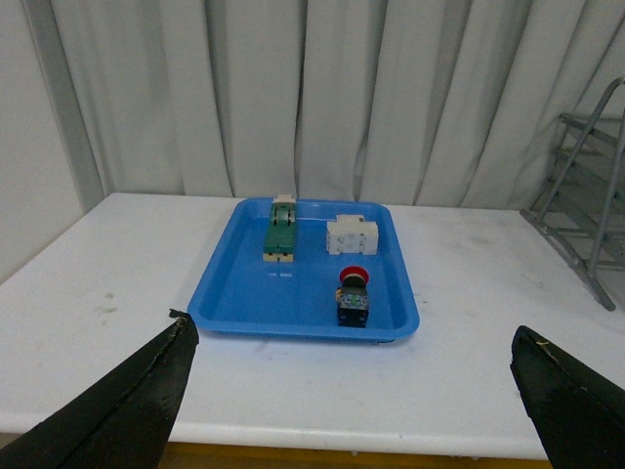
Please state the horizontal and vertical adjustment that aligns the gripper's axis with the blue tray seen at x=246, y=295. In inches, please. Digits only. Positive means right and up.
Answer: [-3.7, -9.8]
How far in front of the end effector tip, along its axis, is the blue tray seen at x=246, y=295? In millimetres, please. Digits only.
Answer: 330
